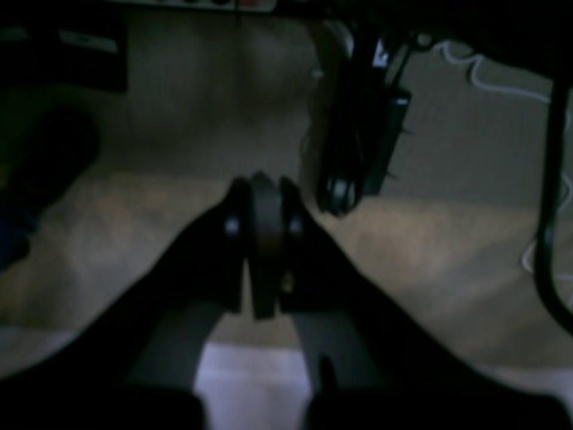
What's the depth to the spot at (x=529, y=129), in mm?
It's 423 millimetres away.
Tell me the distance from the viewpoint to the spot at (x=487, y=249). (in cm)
Estimated at 52.1 centimetres.
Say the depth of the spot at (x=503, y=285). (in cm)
56.4 centimetres, roughly.
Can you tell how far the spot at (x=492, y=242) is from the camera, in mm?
Its depth is about 515 millimetres.
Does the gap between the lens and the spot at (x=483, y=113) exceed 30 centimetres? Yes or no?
Yes.
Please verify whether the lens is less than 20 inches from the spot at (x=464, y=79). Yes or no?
Yes.
